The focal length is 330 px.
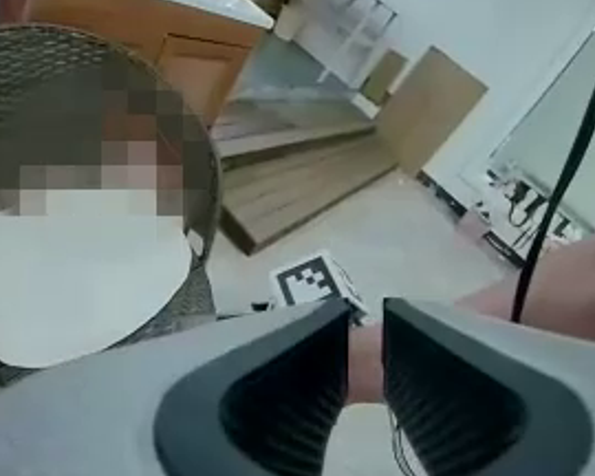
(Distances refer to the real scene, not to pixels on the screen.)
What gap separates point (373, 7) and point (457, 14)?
72.3cm

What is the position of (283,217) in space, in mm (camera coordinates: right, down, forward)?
(-61, -86, 1429)

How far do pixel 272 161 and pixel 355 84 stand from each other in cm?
155.6

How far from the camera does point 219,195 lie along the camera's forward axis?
2.222 feet

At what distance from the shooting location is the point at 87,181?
2.152 ft

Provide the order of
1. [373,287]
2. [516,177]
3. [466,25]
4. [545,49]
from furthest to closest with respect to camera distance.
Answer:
[516,177], [466,25], [545,49], [373,287]

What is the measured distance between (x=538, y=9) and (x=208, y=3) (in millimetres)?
2608

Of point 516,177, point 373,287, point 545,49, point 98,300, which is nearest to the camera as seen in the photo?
point 98,300

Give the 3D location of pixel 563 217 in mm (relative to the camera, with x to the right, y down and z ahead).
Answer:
(2261, -54, 2328)

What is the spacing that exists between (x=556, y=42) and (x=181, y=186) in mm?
2788

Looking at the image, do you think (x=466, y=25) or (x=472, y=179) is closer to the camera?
(x=466, y=25)

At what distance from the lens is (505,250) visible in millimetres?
2432

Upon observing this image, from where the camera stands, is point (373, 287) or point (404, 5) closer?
point (373, 287)

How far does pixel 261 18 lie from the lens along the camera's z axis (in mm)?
777

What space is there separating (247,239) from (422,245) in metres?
1.235

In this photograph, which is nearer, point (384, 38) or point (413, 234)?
point (413, 234)

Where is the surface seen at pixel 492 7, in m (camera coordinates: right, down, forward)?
(1.509, -1.787, 1.889)

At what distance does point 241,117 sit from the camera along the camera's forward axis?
157.7 cm

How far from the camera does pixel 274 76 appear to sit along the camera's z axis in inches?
78.04

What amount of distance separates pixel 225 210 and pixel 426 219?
1604mm

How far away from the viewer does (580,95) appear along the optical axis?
1884mm

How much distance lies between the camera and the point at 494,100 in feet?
7.216

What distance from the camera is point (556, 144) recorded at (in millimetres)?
2155
